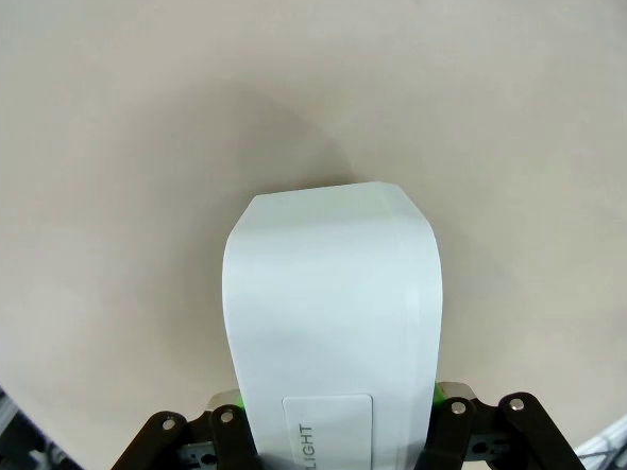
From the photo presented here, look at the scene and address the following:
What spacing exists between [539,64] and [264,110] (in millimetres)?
121

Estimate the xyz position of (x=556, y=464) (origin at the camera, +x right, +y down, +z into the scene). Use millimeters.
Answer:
(59, 54, 68)

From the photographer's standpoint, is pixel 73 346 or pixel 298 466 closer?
pixel 298 466

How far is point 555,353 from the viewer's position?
7.60 inches

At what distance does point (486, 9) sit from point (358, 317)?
0.138m

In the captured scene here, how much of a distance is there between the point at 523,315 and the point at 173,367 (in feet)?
0.618

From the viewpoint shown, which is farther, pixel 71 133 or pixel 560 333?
pixel 560 333

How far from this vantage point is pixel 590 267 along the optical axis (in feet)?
0.570

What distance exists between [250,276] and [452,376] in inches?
6.37

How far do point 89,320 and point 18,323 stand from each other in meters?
0.057

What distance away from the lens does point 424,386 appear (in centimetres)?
8.4

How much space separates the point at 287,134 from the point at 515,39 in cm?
10.7

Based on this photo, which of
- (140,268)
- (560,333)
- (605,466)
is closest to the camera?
(140,268)

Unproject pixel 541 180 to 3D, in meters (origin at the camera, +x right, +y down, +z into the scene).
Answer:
(0.106, -0.026, 0.157)

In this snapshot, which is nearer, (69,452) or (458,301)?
(458,301)

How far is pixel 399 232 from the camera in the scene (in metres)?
0.080

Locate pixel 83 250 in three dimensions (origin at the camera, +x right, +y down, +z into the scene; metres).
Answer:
(-0.110, 0.007, 0.162)

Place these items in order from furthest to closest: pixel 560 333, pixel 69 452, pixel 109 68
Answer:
pixel 69 452
pixel 560 333
pixel 109 68

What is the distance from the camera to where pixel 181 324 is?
0.177 metres

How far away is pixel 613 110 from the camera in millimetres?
143

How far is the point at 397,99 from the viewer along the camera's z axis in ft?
0.472

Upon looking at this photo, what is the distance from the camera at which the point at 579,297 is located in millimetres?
180

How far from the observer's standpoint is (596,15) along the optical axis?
0.127 meters
